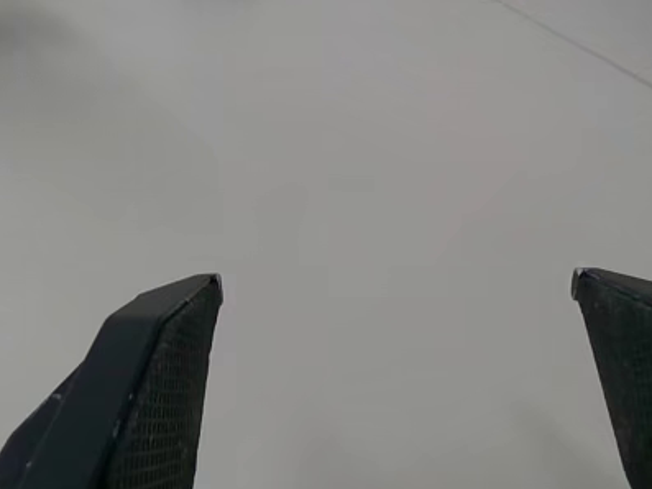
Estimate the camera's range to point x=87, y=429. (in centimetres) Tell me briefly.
About 6.2 centimetres.
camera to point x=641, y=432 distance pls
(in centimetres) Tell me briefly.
Looks like 8.2 centimetres.
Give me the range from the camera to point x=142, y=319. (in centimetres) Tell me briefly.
7.6 centimetres from the camera.
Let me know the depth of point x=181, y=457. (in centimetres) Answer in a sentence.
I'd estimate 8.0 centimetres.
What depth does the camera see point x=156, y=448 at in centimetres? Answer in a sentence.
It's 7.1 centimetres away.
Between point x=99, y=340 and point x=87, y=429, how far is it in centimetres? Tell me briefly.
Roughly 1.3 centimetres.
